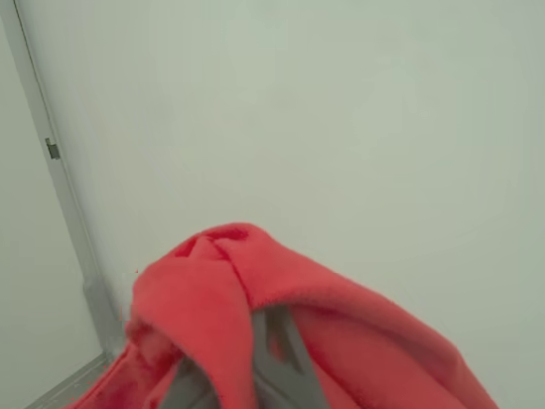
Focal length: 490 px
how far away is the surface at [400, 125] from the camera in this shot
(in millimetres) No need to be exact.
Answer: 532
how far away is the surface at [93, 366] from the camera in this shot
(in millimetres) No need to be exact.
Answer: 915
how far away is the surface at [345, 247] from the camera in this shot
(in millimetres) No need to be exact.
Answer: 618
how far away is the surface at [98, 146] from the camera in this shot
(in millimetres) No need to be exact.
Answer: 831
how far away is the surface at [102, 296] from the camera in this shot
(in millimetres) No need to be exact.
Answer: 929
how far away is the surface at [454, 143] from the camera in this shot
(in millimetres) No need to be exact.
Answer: 506
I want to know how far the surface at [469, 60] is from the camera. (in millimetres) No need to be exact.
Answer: 474
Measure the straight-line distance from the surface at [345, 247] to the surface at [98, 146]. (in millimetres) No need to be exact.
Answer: 459
